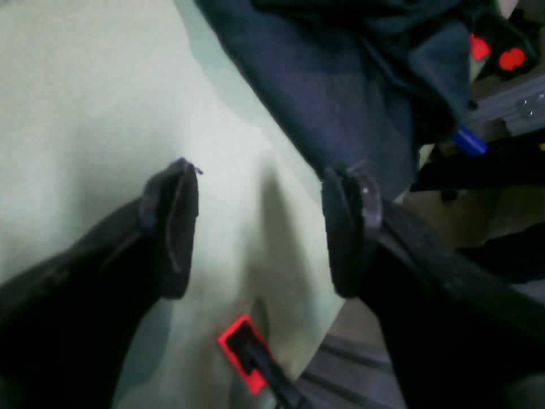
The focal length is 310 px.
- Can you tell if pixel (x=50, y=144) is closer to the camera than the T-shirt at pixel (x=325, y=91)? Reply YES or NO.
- YES
